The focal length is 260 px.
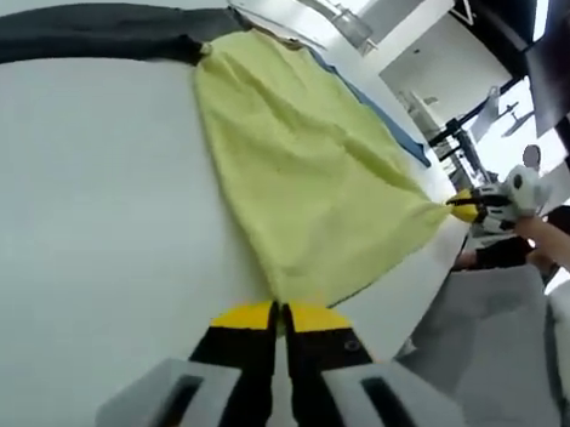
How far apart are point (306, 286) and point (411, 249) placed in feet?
0.609

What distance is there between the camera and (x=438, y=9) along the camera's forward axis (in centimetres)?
283.1

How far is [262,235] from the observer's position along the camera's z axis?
0.150 m

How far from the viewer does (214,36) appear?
0.770 ft

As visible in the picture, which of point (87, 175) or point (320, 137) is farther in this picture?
point (320, 137)

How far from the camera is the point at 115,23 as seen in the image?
0.153 meters

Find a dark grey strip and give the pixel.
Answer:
(73,32)

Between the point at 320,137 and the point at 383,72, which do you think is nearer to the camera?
the point at 320,137

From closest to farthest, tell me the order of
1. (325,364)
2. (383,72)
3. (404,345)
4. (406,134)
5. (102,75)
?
(325,364), (102,75), (404,345), (406,134), (383,72)

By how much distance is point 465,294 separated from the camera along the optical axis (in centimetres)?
29.4

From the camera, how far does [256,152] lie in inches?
7.02

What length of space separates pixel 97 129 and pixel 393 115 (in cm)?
66.9

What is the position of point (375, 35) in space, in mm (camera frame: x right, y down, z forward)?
(1624, -3065, 3462)

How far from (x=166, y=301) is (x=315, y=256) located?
9.9cm

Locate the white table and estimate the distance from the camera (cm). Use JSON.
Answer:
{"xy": [61, 214], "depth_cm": 8.7}

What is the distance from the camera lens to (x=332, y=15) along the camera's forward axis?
246.8 cm

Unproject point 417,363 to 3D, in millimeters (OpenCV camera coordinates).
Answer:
(145, 167, 216)

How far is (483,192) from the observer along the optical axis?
13.50 inches

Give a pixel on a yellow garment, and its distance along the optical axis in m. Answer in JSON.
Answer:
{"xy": [303, 177], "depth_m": 0.199}

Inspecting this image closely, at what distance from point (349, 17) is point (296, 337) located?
3.386m
